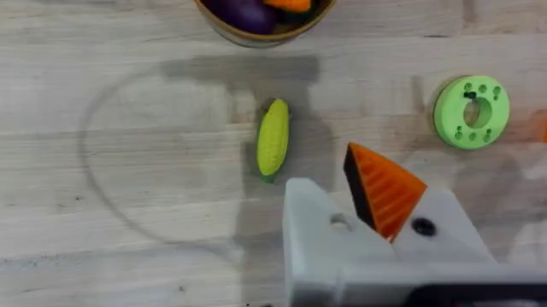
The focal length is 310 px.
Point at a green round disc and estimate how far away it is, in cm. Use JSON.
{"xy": [479, 89], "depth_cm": 38.8}
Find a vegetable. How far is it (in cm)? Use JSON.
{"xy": [245, 14], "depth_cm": 29.5}
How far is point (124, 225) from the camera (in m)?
0.357
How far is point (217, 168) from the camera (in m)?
0.367
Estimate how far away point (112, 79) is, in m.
0.347
